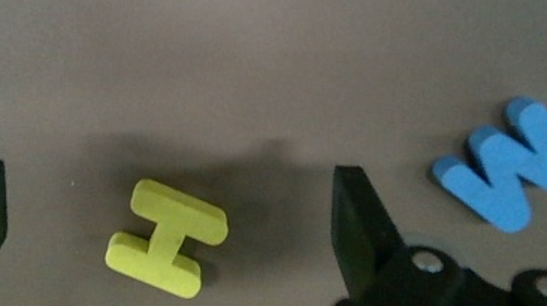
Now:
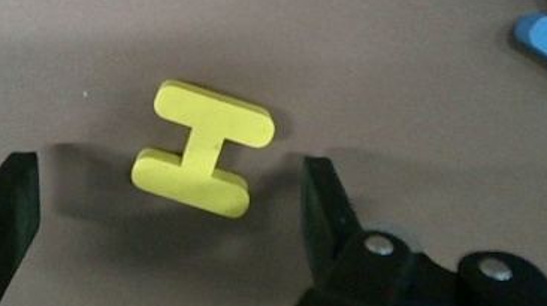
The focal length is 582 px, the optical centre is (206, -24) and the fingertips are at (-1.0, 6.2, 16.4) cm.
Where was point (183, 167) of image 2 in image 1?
[149, 254]
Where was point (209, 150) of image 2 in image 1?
[172, 243]
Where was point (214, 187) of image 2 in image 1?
[173, 273]
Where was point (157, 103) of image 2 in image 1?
[132, 202]
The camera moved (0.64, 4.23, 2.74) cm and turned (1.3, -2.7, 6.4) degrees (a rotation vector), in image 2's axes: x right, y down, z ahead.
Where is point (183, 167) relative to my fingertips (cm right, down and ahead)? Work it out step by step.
In image 1: (149, 254)
Lens distortion: small
Without the rotation = (149, 254) rotated by (-1.3, 2.7, -6.4) degrees = (208, 273)
Parallax in y = 273 - 167 = 106 px
Pixels from centre = 273 - (-24) = 297 px
Depth = (focal length · move down - pixels from centre · move ahead) / parallax = (582 · 4.23 - 297 · 2.74) / 106 = (2461.86 - 813.78) / 106 = 1648.08 / 106 = 15.5 cm
Right of the camera = (x - centre x) · depth / focal length = (183 - 206) · 15.5 / 582 = -0.6 cm
Down from the camera = (y - centre y) · depth / focal length = (167 - (-24)) · 15.5 / 582 = 5.1 cm
Offset = (right, down, depth) - fingertips = (-0.6, 5.1, 15.5) - (-1.0, 6.2, 16.4) = (0.4, -1.1, -0.9) cm
Is that point where the fingertips would close? maybe
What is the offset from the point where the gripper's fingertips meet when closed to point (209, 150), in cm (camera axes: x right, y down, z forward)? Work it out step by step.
In image 1: (172, 243)
Lens distortion: small
Without the rotation = (172, 243) rotated by (-1.3, 2.7, -6.4) degrees = (230, 260)
Parallax in y = 260 - 150 = 110 px
Pixels from centre = 260 - (-24) = 284 px
Depth = (focal length · move down - pixels from centre · move ahead) / parallax = (582 · 4.23 - 284 · 2.74) / 110 = (2461.86 - 778.16) / 110 = 1683.7 / 110 = 15.3 cm
Right of the camera = (x - centre x) · depth / focal length = (209 - 206) · 15.3 / 582 = 0.1 cm
Down from the camera = (y - centre y) · depth / focal length = (150 - (-24)) · 15.3 / 582 = 4.6 cm
Offset = (right, down, depth) - fingertips = (0.1, 4.6, 15.3) - (-1.0, 6.2, 16.4) = (1.1, -1.6, -1.1) cm
Is that point where the fingertips would close? maybe
